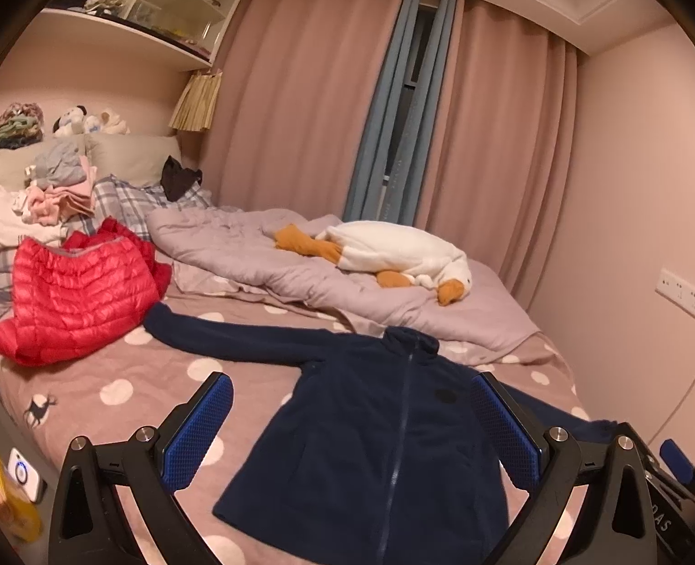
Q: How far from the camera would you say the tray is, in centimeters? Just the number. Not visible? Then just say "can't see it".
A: can't see it
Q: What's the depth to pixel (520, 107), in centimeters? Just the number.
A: 116.9
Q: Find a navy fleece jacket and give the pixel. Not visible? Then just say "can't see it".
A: (381, 441)
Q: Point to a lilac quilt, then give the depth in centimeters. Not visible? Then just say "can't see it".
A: (309, 277), 81.1 cm
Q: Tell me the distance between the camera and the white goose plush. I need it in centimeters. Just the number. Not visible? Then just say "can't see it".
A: 94.1
